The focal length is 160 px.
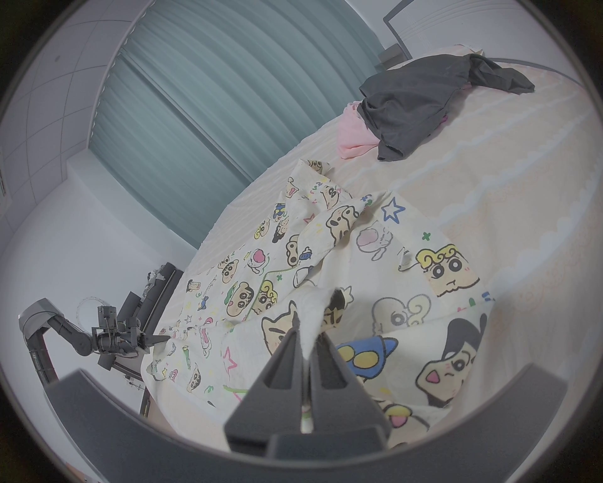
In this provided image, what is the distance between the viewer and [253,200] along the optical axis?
69.8 cm

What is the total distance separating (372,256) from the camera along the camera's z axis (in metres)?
0.14

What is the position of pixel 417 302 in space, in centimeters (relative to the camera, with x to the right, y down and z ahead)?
(7.9, 4.1, 9.2)

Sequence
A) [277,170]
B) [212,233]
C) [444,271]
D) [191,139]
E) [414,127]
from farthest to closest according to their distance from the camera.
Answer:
[191,139] > [212,233] > [277,170] > [414,127] > [444,271]

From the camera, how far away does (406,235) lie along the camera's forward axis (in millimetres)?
125

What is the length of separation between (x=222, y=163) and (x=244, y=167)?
0.24 metres

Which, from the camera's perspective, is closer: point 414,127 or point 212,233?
point 414,127

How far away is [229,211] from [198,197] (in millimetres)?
1049

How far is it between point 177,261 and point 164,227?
0.57m

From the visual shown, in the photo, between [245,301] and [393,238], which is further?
[245,301]

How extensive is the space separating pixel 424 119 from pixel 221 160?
5.641 ft

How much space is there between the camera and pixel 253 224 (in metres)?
0.46

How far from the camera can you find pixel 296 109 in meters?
1.13

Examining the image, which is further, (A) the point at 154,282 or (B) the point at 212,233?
(A) the point at 154,282

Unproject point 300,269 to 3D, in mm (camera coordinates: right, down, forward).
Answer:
(-1, 31, 183)

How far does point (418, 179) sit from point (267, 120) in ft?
4.86

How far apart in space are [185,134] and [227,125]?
1.571 feet

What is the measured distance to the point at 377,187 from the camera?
0.20 meters

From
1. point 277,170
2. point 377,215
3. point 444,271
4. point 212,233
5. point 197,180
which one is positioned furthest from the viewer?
point 197,180

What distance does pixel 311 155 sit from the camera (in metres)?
0.56

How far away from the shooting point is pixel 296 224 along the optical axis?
23.0 centimetres

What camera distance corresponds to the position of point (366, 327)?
4.11 inches

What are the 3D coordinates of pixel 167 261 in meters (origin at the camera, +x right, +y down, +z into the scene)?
(-1.943, 0.293, 1.954)
